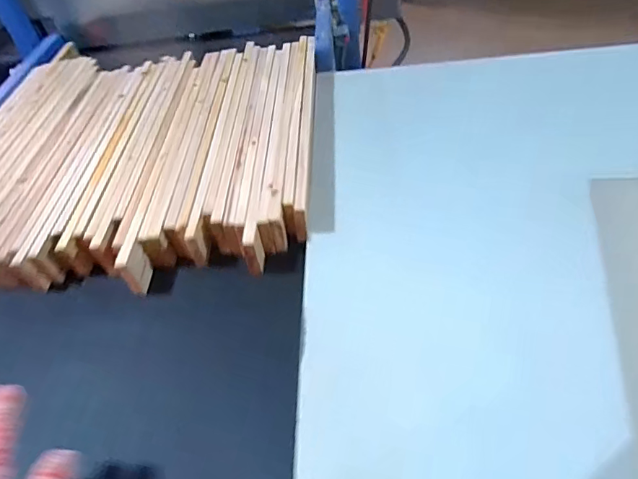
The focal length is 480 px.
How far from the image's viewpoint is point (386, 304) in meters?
0.582

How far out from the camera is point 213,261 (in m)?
0.645

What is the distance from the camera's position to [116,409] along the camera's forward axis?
510 mm

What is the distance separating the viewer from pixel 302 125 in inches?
29.03

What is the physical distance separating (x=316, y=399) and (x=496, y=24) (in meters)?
2.522

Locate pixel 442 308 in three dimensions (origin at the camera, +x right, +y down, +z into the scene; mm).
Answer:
(149, 83, 576)

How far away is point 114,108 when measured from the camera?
2.792ft

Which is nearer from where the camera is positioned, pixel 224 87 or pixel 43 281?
pixel 43 281

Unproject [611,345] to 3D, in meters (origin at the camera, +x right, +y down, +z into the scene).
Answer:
(0.295, 0.107, 0.481)

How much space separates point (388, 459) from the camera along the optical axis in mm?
455

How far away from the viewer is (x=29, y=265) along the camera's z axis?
614 millimetres

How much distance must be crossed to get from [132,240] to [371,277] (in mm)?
308

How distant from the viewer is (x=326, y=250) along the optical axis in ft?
2.048

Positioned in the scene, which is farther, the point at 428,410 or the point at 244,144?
the point at 244,144

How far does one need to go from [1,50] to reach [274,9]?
79.1cm

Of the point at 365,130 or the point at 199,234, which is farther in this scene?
the point at 365,130

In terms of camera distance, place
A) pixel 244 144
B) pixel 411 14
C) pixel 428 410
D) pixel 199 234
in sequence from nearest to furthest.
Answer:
pixel 428 410 < pixel 199 234 < pixel 244 144 < pixel 411 14

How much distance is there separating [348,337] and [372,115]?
1.387 ft

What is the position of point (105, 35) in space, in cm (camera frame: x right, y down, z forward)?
(-50.4, -48.0, 112.5)

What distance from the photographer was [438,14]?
2444mm

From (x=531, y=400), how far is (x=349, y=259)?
0.859 feet

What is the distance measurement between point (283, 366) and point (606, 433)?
0.320 metres

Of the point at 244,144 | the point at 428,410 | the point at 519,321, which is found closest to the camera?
the point at 428,410
